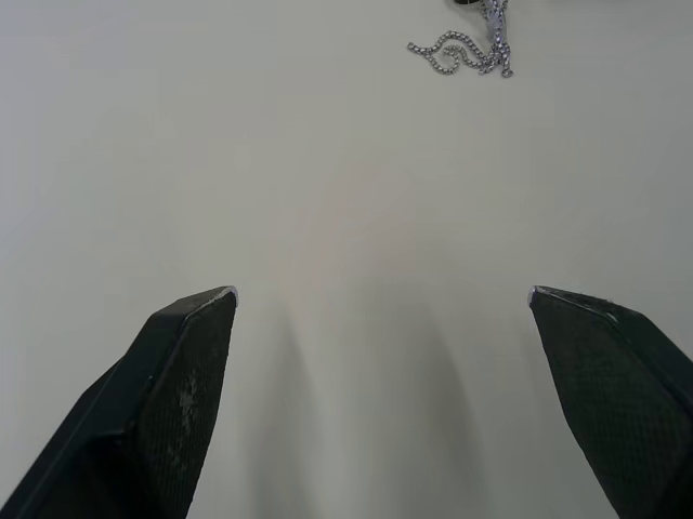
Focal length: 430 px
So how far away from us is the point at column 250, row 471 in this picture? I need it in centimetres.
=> Roughly 12.1 cm
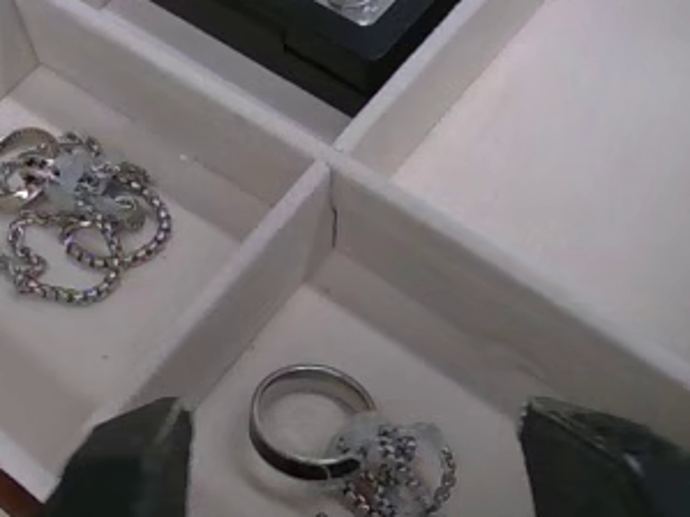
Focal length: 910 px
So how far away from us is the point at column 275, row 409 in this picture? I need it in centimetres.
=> Roughly 15.9 cm
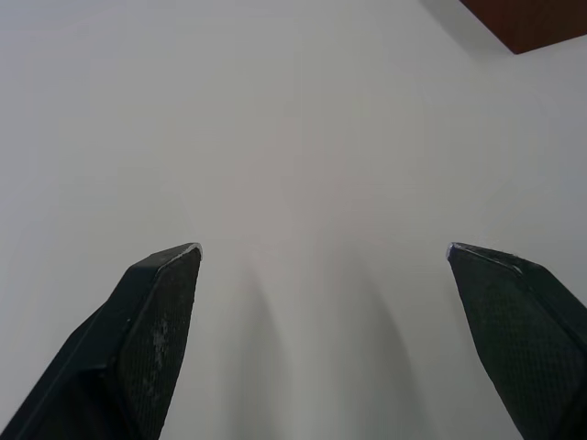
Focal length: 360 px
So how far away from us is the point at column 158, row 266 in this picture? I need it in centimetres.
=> Roughly 7.4 cm
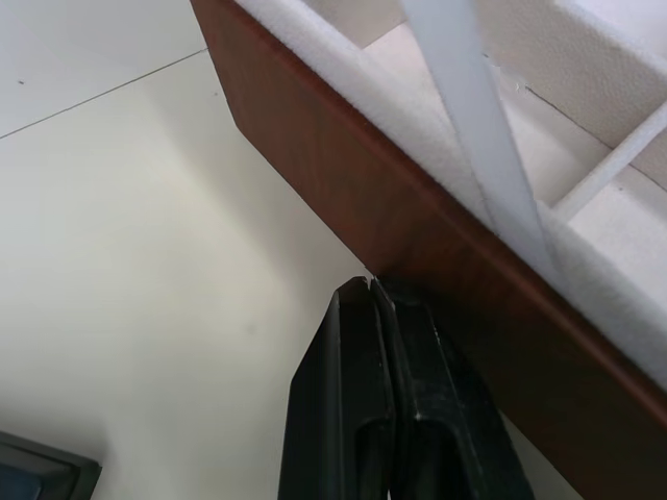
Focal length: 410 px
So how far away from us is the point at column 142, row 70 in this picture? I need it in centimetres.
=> Roughly 14.2 cm
